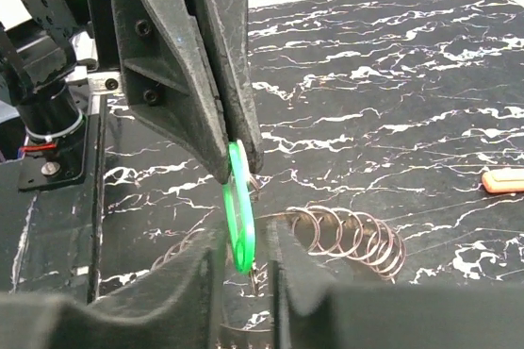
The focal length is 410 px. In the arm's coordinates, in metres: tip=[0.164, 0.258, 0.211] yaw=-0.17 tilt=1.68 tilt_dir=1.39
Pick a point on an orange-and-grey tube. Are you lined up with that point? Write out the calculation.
Orange-and-grey tube: pixel (505, 179)
Spot straight below the gripper: (244, 227)
Offset right in the picture ~ 0.244 m
Offset up in the picture ~ 0.192 m
Picture right, in the arm's axes = (cos(yaw), sin(yaw)) = (cos(-0.17), sin(-0.17)) = (0.986, -0.169)
Picture up, in the arm's axes = (-sin(yaw), cos(yaw)) = (0.169, 0.986)
Move = offset right * picture right + offset up * picture up = 0.244 * (0.986, -0.169) + 0.192 * (0.169, 0.986) = (0.273, 0.148) m
Goal = tip + move = (0.164, 0.258) + (0.273, 0.148) = (0.437, 0.406) m
Distance to move = sqrt(0.273**2 + 0.148**2) = 0.311 m
Lined up (within 0.02 m)? 0.311 >= 0.02, so no
